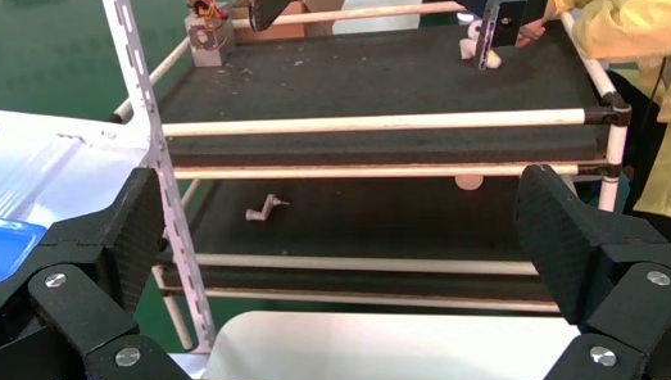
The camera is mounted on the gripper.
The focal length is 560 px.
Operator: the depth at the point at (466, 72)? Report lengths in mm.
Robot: 1333
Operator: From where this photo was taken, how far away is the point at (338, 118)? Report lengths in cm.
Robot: 113.1
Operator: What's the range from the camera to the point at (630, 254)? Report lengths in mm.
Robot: 119
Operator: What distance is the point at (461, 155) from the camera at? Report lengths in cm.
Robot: 111.0
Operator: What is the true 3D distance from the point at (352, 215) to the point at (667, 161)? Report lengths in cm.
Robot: 70.7
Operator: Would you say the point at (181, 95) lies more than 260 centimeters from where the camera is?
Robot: No
